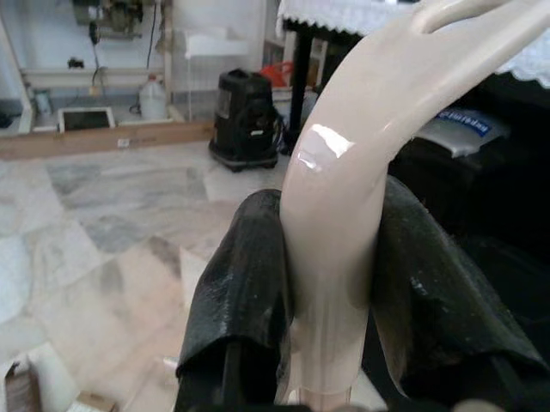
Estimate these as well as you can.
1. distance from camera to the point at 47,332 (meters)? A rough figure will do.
0.85 m.
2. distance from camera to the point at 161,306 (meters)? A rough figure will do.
0.93 m.
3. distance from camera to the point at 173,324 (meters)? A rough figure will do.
0.89 m.
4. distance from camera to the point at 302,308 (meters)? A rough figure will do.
0.08 m.
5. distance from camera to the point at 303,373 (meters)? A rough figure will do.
0.09 m.
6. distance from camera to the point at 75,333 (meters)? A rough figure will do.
0.85 m.
